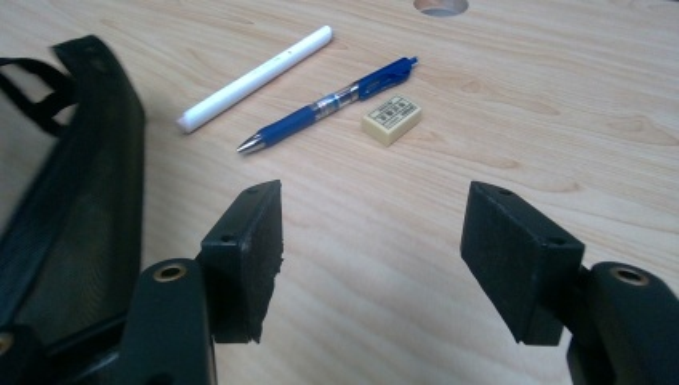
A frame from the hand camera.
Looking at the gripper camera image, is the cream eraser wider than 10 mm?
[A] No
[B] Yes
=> B
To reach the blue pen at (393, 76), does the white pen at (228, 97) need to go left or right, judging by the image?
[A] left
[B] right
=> B
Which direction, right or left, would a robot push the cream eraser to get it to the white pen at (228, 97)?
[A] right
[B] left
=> B
